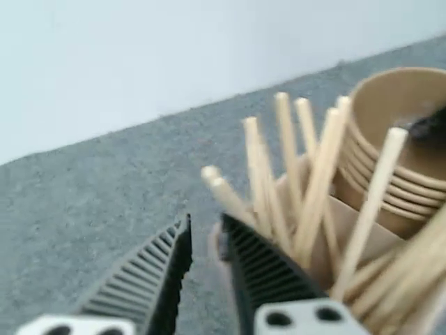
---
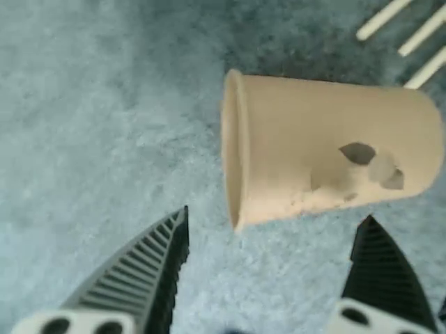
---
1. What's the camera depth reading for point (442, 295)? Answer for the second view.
25.8 cm
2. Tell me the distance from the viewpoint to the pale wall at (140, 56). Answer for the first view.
40.1 cm
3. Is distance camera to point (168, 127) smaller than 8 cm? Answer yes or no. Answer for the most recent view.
no
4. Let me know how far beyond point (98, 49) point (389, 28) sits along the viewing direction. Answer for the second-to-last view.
8.8 cm
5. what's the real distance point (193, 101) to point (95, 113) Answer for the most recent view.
5.4 cm
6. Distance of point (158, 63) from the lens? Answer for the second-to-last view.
41.0 cm
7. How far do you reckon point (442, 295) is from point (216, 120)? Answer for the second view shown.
24.0 cm
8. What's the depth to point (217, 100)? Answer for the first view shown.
44.7 cm
